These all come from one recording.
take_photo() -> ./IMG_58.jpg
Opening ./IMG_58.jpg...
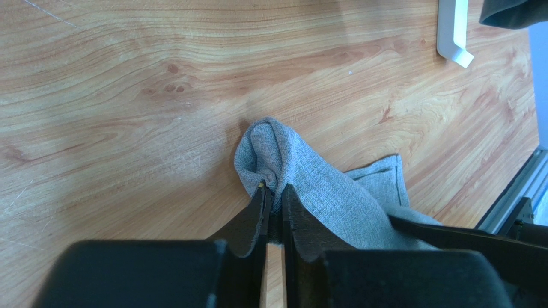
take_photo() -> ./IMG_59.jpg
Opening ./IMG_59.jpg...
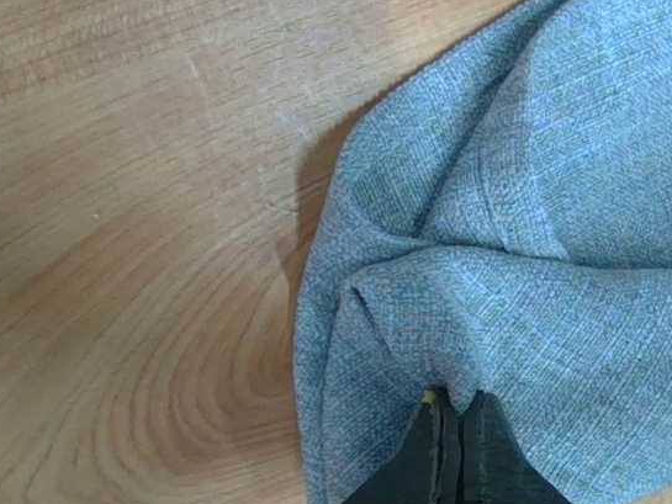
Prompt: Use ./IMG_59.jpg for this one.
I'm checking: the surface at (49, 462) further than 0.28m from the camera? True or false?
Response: false

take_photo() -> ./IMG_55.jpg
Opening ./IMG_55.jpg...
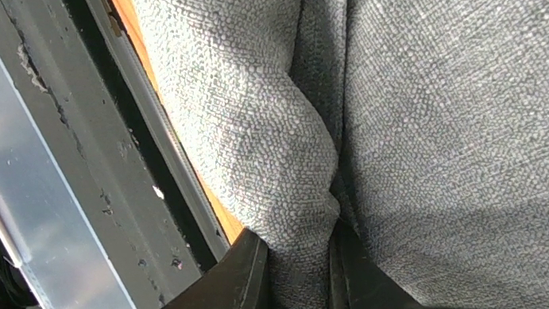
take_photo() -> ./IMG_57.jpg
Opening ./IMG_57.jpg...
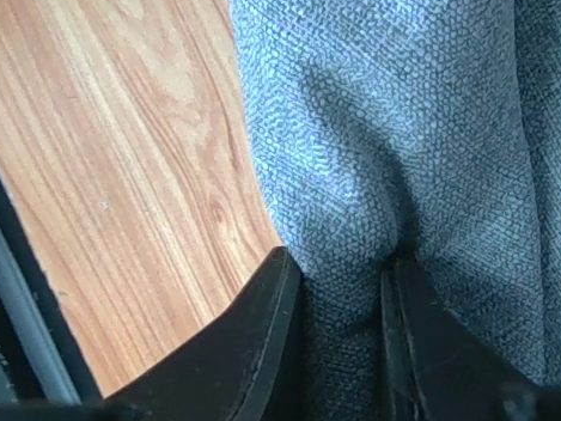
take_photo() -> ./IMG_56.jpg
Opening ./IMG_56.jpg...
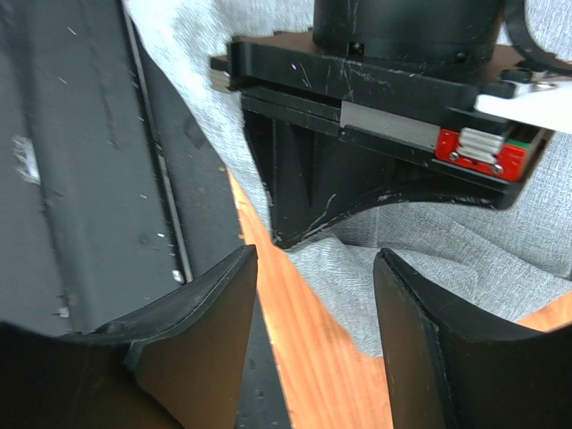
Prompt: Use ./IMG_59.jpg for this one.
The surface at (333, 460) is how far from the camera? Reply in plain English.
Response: Roughly 0.147m from the viewpoint.

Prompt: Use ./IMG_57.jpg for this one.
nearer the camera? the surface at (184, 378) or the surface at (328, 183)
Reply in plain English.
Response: The surface at (184, 378) is closest.

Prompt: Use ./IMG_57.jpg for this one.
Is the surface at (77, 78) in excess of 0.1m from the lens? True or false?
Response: true

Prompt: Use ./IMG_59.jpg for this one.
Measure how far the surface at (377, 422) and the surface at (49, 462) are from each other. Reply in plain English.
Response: About 0.056m.

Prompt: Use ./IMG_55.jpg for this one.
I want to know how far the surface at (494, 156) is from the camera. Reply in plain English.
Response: Maybe 0.106m.

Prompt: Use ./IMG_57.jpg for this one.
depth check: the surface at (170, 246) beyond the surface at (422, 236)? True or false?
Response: true

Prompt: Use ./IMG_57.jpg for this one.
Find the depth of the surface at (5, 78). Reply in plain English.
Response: Roughly 0.235m from the viewpoint.

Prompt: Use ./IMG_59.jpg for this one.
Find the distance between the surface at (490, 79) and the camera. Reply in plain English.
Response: About 0.152m.

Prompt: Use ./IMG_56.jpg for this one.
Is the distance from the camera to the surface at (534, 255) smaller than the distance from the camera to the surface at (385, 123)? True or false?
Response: false

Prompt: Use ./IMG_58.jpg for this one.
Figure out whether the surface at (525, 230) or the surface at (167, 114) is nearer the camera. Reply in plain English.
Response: The surface at (167, 114).

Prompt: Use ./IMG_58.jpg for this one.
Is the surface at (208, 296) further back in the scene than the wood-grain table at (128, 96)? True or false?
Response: false

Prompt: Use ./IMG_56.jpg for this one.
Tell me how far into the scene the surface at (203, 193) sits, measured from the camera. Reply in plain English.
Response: The depth is 0.242m.

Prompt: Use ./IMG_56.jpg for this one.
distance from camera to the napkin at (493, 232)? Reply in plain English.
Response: I'd estimate 0.217m.

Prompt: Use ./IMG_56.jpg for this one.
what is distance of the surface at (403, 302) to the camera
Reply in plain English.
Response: That's 0.094m.

